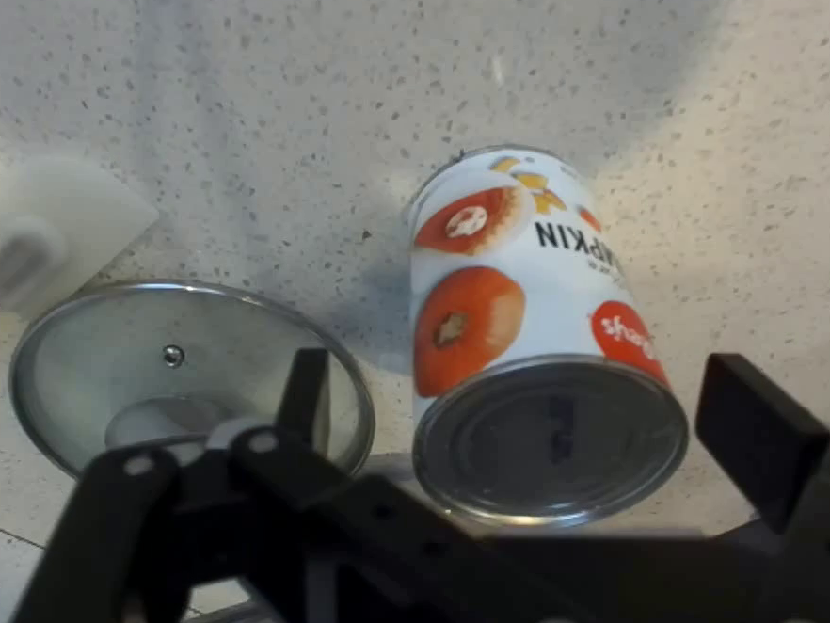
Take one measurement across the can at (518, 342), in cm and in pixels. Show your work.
Actual size ≈ 6.6 cm
Edges: (413, 386), (632, 296)
Size in pixels = √((632 - 413)² + (386 - 296)²) = 237 px
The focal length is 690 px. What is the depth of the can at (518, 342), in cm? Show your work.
Distance from the camera = focal length × actual size / size in pixels = 690 × 6.6 / 237 = 19.2 cm
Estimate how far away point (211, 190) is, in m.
0.27
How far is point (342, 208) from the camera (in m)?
0.27
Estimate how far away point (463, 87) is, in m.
0.24
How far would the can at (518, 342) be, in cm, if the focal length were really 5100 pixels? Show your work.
Distance from the camera = focal length × actual size / size in pixels = 5100 × 6.6 / 237 = 142.0 cm
